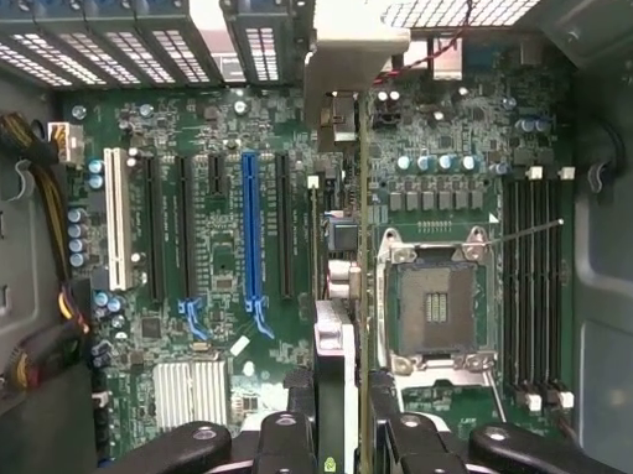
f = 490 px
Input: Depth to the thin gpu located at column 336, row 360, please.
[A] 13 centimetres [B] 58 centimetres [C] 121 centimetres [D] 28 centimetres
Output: A
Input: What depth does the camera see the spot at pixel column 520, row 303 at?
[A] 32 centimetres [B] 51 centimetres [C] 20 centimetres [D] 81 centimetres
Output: A
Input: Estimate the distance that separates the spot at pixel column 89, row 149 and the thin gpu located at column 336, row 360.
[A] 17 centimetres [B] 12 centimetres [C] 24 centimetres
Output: C
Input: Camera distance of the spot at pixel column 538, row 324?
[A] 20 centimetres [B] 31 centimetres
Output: B
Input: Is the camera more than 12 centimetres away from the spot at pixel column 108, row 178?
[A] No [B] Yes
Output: B
